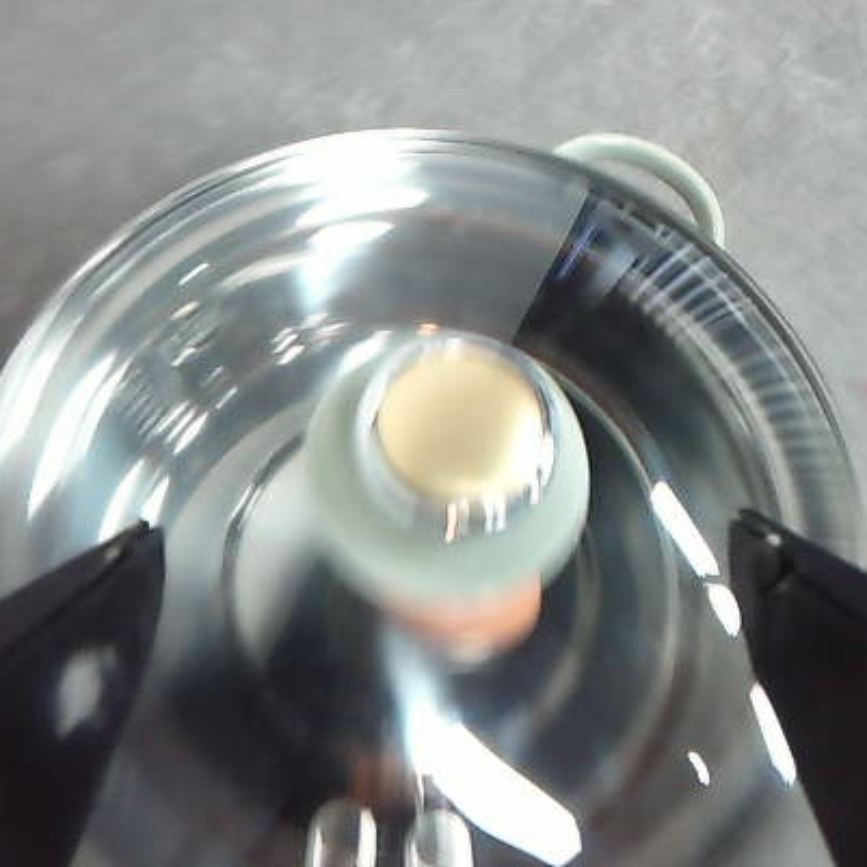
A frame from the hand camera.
1. how far left-right is the lid seen at (x=174, y=392) relative to the hand
Answer in a sentence.
The left/right gap between the gripper fingers and the lid seen at (x=174, y=392) measures 8.5 cm left.
2. Is the lid seen at (x=174, y=392) still farther away than 40 cm along the line the tool tip is pointing?
no
